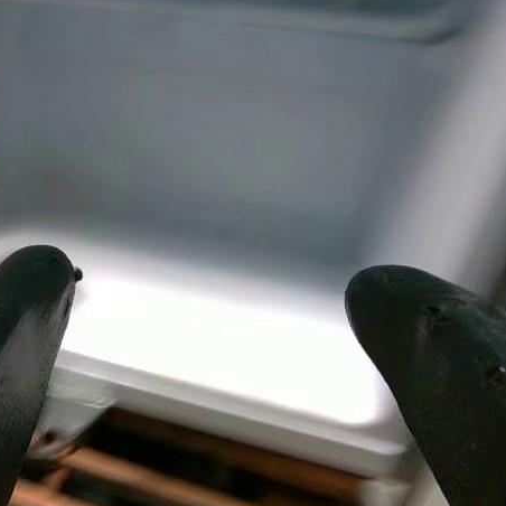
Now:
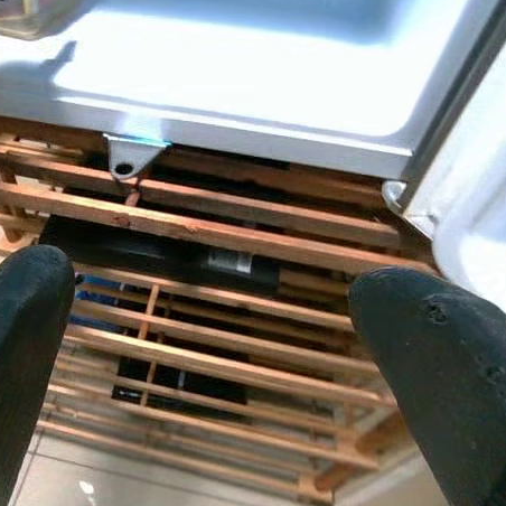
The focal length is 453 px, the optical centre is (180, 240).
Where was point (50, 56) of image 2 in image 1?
hidden
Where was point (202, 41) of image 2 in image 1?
[210, 318]
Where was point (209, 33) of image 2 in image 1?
[220, 305]
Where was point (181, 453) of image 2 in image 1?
out of view
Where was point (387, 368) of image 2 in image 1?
on the gripper
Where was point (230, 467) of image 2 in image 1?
out of view
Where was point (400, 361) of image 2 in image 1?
on the gripper
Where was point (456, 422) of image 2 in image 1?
on the gripper
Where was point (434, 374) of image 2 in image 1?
on the gripper
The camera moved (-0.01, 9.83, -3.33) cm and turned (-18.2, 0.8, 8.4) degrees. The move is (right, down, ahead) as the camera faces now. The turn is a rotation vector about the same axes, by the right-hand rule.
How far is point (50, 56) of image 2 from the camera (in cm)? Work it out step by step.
In image 1: hidden, so can't triangulate
Estimated depth ≈ 30.7 cm
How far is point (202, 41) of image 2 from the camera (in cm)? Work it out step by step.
In image 1: (210, 318)
Lens distortion: small
Corrected for the turn = (210, 318) rotated by (18.2, -0.8, -8.4) degrees = (204, 169)
Parallax in y = 169 - 41 = 128 px
Pixels from centre = 169 - 240 = -71 px
Depth = (focal length · move down - pixels from centre · move ahead) / parallax = (453 · 9.83 - (-71) · (-3.33)) / 128 = (4452.99 - 236.43) / 128 = 4216.56 / 128 = 32.9 cm
